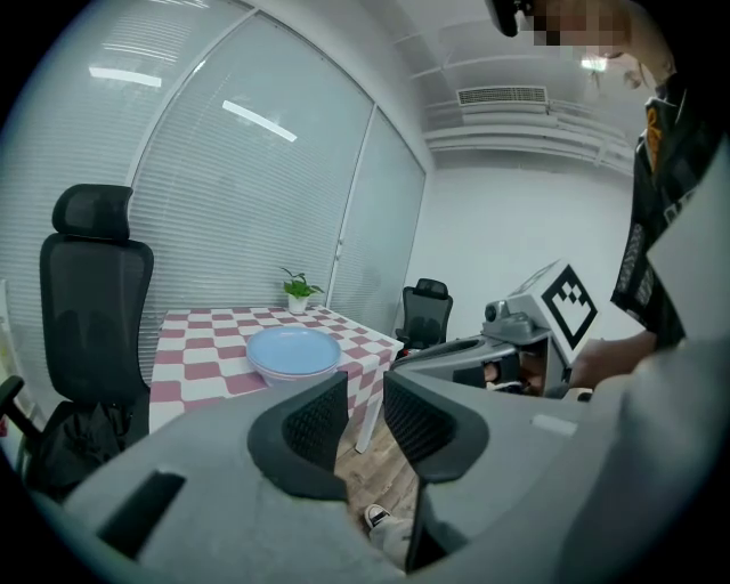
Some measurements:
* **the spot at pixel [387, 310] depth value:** 1.87 metres
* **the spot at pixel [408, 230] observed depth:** 1.85 metres
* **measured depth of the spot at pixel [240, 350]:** 0.41 metres
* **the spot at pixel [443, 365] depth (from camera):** 0.12 metres
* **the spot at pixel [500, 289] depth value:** 1.54 metres
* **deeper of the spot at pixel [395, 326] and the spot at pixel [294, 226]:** the spot at pixel [395, 326]
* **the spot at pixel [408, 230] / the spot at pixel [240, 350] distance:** 1.86 metres
